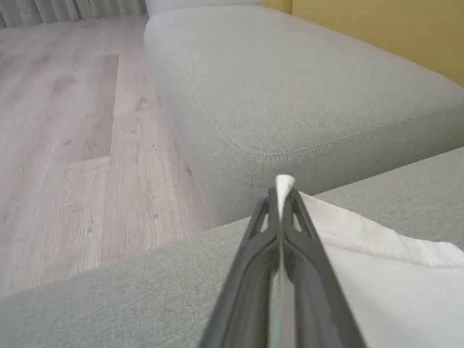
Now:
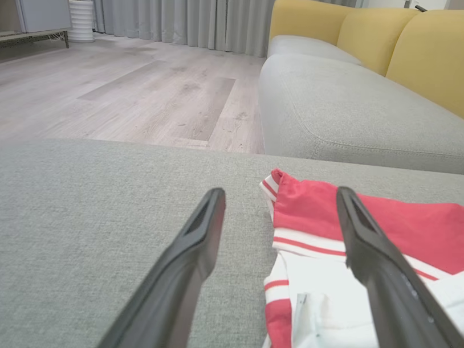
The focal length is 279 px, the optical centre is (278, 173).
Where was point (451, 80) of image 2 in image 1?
[370, 6]
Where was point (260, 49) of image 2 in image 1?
[137, 4]
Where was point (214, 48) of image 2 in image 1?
[78, 17]
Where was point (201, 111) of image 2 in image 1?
[88, 114]
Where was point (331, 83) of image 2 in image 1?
[239, 50]
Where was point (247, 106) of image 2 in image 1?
[144, 88]
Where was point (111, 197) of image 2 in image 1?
out of view
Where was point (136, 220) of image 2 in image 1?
out of view
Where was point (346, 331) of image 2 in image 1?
out of view
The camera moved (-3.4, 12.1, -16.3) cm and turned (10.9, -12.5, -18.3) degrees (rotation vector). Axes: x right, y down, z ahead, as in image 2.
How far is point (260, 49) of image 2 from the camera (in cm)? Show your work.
In image 1: (137, 4)
Lens distortion: too large to triangulate
Depth ≈ 338.8 cm
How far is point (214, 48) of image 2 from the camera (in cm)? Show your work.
In image 1: (78, 17)
Lens distortion: too large to triangulate
Depth ≈ 336.3 cm
